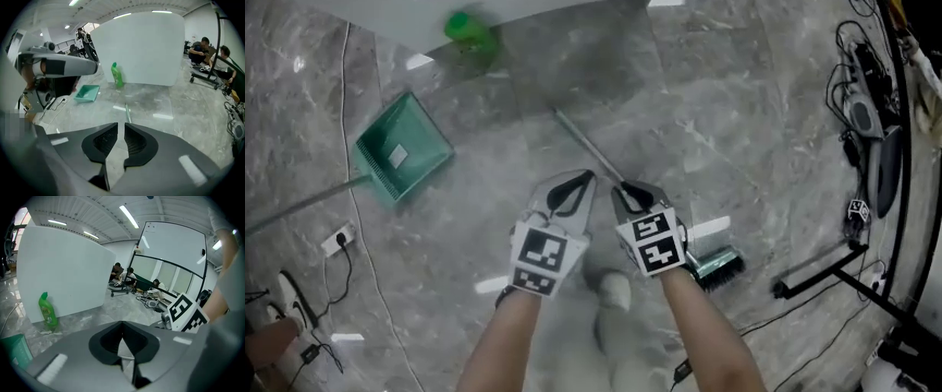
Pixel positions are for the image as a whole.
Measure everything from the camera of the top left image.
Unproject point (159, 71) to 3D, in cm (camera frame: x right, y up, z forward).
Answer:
(28.9, 20.5, 39.4)

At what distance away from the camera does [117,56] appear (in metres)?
0.434

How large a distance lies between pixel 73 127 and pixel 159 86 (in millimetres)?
841

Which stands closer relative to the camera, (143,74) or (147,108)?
(147,108)

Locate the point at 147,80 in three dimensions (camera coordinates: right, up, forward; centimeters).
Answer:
(23.2, 14.9, 49.6)

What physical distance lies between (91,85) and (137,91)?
53.5 cm

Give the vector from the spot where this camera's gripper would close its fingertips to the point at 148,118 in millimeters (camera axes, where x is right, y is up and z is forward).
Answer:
(168, -83, 220)

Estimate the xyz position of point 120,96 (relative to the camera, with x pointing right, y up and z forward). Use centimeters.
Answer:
(-1.6, 0.5, 50.5)

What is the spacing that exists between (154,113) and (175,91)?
280 millimetres

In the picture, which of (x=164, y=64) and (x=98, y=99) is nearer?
(x=164, y=64)

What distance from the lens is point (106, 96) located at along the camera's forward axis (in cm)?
54.0

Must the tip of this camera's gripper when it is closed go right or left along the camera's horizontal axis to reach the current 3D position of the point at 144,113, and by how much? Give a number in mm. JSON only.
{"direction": "right", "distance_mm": 149}

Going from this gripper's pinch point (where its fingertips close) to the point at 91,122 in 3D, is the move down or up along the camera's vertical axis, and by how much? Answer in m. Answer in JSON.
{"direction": "down", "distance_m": 0.142}

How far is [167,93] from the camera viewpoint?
396mm

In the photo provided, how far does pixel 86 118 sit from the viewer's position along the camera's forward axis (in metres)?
0.424

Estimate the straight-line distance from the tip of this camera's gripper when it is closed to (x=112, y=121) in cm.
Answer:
29.3

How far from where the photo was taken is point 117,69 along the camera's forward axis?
18.98 inches

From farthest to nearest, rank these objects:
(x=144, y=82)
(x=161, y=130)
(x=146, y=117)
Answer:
(x=144, y=82) > (x=146, y=117) > (x=161, y=130)

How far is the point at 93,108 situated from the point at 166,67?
686mm

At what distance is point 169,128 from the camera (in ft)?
0.811

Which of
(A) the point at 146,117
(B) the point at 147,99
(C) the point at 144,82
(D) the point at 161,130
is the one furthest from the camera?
(C) the point at 144,82

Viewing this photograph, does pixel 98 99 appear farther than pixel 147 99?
Yes

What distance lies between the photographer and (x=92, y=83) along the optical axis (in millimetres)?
777

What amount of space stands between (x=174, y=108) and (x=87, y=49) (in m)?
3.234

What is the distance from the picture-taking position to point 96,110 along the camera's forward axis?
45.8 centimetres

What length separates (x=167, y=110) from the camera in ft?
1.022

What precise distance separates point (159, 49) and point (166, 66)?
0.138 meters
